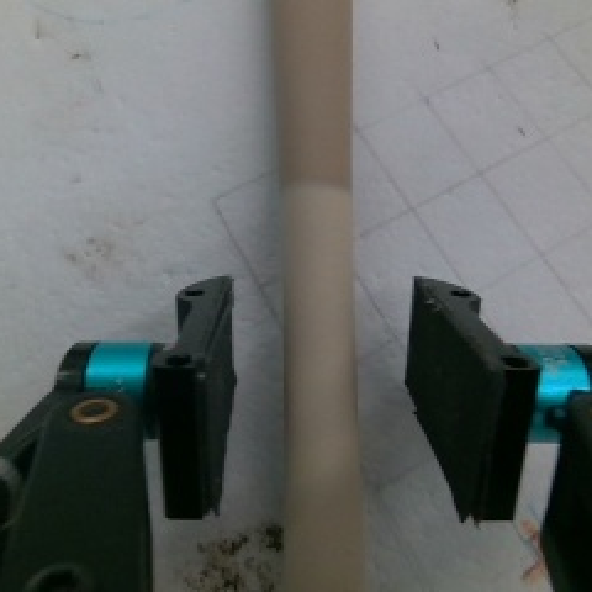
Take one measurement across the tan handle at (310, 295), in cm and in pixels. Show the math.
Physical span ≈ 1.2 cm
Edges: (284, 296), (353, 295)
Span in the image = sqrt((353 - 284)^2 + (296 - 295)^2) = 69 px
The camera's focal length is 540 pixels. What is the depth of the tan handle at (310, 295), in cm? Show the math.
Distance = focal length * physical span / span in the image = 540 * 1.2 / 69 = 9.4 cm
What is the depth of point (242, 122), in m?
0.130
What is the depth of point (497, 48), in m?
0.138
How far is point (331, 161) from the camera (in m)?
0.119
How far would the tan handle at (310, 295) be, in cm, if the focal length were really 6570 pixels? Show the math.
Distance = focal length * physical span / span in the image = 6570 * 1.2 / 69 = 114.3 cm
